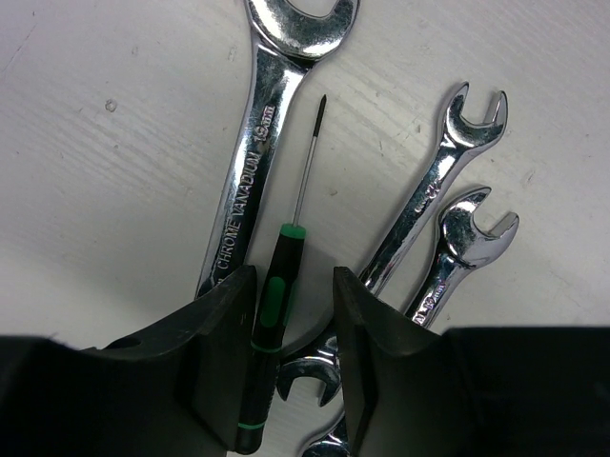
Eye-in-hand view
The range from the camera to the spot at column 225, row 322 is 10 centimeters.
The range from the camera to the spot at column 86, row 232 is 14 centimeters.
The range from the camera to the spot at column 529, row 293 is 16 centimeters.
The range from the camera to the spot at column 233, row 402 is 11 centimeters.
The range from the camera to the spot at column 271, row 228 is 15 centimeters.
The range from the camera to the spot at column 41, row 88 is 13 centimeters.
